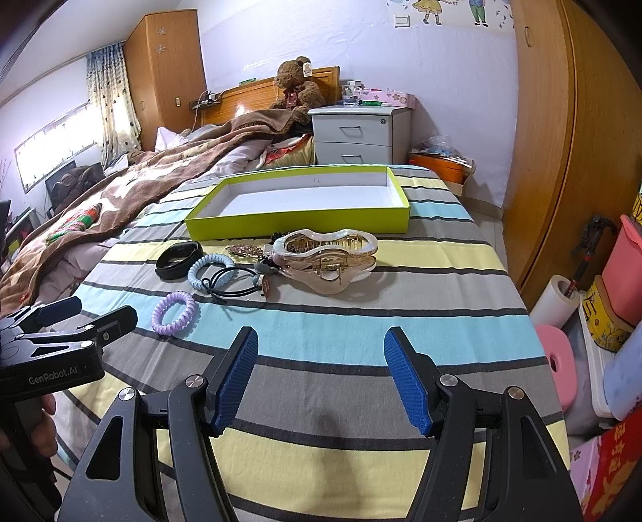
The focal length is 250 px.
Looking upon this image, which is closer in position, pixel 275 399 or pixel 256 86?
pixel 275 399

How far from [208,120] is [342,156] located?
1.63m

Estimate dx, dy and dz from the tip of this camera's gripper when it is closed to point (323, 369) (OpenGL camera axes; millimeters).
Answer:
(2, -31, -29)

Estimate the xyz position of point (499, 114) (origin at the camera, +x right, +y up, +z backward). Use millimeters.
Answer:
(973, 838, -860)

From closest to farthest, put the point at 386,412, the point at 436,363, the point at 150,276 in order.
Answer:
the point at 386,412 < the point at 436,363 < the point at 150,276

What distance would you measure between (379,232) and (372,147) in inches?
34.69

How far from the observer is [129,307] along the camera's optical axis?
0.443 feet

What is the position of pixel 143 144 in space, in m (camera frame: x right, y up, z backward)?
(-1.928, 1.374, -1.936)

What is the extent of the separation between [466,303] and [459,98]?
138.0cm

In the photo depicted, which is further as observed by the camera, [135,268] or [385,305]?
[135,268]

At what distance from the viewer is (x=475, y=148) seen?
106.5cm

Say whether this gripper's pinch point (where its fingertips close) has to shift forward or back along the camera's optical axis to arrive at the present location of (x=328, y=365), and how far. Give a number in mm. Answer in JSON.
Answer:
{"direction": "forward", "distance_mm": 32}

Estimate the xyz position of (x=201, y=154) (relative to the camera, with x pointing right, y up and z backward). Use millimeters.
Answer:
(-589, 576, -1036)

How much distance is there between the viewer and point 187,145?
48.73 inches

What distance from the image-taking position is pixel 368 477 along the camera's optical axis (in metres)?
0.10

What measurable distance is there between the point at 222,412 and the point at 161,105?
247.5 centimetres

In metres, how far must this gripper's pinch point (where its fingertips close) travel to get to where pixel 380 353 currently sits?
0.06

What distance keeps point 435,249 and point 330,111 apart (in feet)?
3.24

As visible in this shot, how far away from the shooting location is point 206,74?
1.64 metres

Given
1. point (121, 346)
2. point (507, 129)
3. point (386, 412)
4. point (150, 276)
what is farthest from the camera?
point (507, 129)

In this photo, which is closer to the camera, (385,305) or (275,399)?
(275,399)

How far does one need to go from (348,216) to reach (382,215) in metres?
0.04

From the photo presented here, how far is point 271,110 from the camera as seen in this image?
1129mm

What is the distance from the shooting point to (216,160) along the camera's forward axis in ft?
2.70

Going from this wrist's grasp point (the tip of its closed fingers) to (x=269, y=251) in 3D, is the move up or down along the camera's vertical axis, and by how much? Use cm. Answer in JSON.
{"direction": "up", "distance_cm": 5.4}

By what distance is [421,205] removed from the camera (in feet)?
1.05

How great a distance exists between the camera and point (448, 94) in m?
0.96
